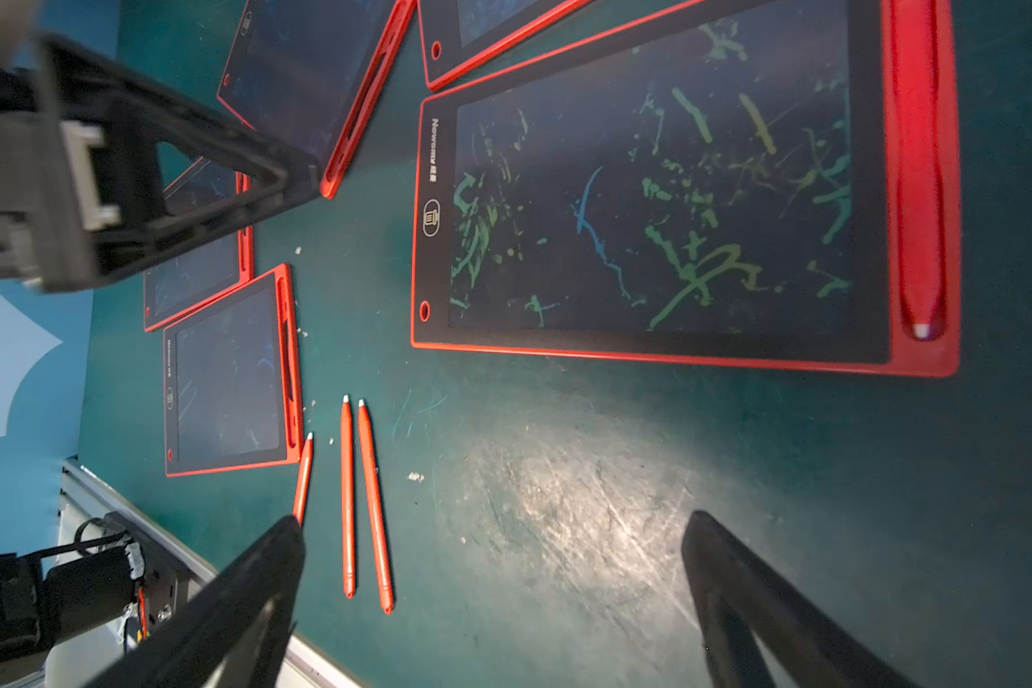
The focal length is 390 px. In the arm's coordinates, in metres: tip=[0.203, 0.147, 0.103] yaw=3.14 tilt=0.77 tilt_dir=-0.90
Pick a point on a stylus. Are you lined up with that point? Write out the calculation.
Stylus: pixel (363, 411)
Going straight down, the gripper lands at: (595, 463)
Gap right in the image: about -0.151 m
Gap up in the image: about 0.013 m
Image right, in the arm's axes = (cos(yaw), sin(yaw)) = (cos(3.14), sin(3.14)) = (-1.000, 0.002)
Image up, in the arm's axes = (-sin(yaw), cos(yaw)) = (-0.002, -1.000)
Move = gap right * image right + gap up * image up = -0.151 * (-1.000, 0.002) + 0.013 * (-0.002, -1.000) = (0.151, -0.013) m
New position = tip + move = (0.203, 0.147) + (0.151, -0.013) = (0.354, 0.134) m
Distance to move = sqrt(0.151^2 + (-0.013)^2) = 0.152 m
Lined up (within 0.02 m)? 0.152 >= 0.02, so no
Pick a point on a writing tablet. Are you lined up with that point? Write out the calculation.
Writing tablet: pixel (233, 423)
Going straight down, the gripper lands at: (595, 463)
Gap right in the image: about -0.315 m
Gap up in the image: about -0.008 m (measured parallel to the ground, though from here the point appears above the landing spot)
Image right, in the arm's axes = (cos(yaw), sin(yaw)) = (cos(3.14), sin(3.14)) = (-1.000, 0.002)
Image up, in the arm's axes = (-sin(yaw), cos(yaw)) = (-0.002, -1.000)
Move = gap right * image right + gap up * image up = -0.315 * (-1.000, 0.002) + (-0.008) * (-0.002, -1.000) = (0.315, 0.007) m
New position = tip + move = (0.203, 0.147) + (0.315, 0.007) = (0.518, 0.154) m
Distance to move = sqrt(0.315^2 + 0.007^2) = 0.315 m
Lined up (within 0.02 m)? 0.315 >= 0.02, so no
